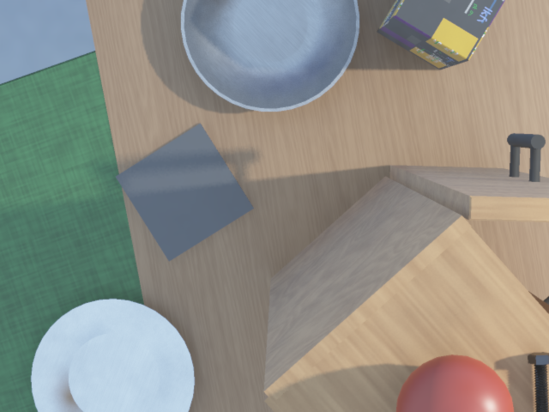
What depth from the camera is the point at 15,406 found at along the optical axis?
1.460 m

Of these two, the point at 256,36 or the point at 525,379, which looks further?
the point at 256,36

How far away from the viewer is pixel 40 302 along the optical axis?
145.4cm

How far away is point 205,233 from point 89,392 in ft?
0.647

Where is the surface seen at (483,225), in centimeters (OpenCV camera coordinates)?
(20.7, 1.9, 144.7)

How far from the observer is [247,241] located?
1.448 meters

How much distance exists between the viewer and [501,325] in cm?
84.0

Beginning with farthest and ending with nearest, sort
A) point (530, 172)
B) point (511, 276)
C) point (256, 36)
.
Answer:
point (256, 36)
point (530, 172)
point (511, 276)

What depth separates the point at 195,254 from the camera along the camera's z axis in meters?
1.449

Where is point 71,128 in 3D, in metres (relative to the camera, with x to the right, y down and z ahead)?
(-0.201, -0.077, 1.443)

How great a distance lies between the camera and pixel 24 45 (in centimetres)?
233.7

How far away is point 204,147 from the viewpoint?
56.67 inches

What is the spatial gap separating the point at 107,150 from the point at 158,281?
0.456 feet

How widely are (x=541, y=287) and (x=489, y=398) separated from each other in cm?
68.0

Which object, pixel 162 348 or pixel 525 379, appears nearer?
pixel 525 379

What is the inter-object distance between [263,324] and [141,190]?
0.181m

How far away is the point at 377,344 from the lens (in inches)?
33.09
